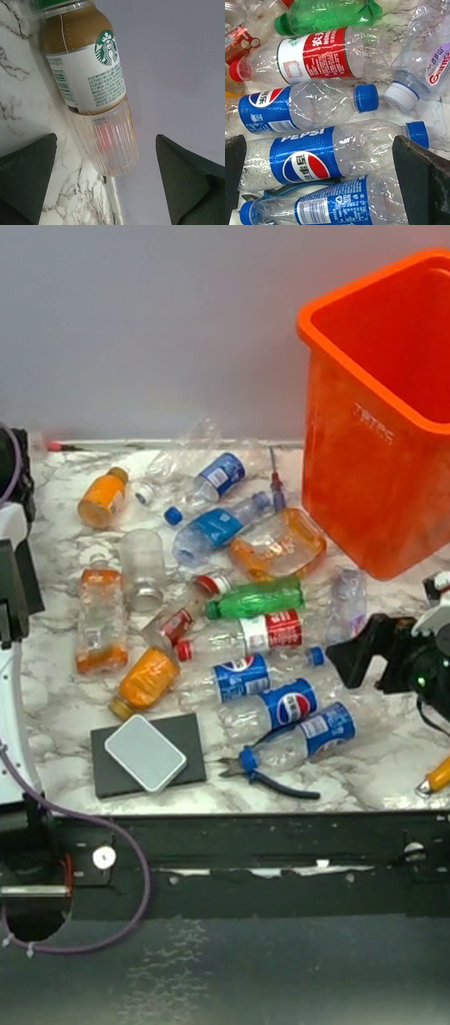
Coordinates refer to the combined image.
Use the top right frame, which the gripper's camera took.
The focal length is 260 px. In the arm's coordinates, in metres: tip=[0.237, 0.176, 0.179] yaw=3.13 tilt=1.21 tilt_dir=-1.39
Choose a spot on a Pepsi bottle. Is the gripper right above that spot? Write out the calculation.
Pepsi bottle: at (332, 160)
Spot straight below the gripper: (383, 161)
Offset right in the picture ≈ -0.048 m
Offset up in the picture ≈ 0.002 m
Picture right, in the arm's axes = (cos(yaw), sin(yaw)) = (cos(3.13), sin(3.13)) = (-1.000, 0.012)
Picture up, in the arm's axes = (-sin(yaw), cos(yaw)) = (-0.012, -1.000)
Move = offset right × picture right + offset up × picture up = -0.048 × (-1.000, 0.012) + 0.002 × (-0.012, -1.000) = (0.048, -0.003) m
Goal = tip + move = (0.237, 0.176) + (0.048, -0.003) = (0.285, 0.173) m
Length of the move = √(0.048² + (-0.003)²) = 0.048 m
Lined up (within 0.02 m)? 0.048 ≥ 0.02, so no
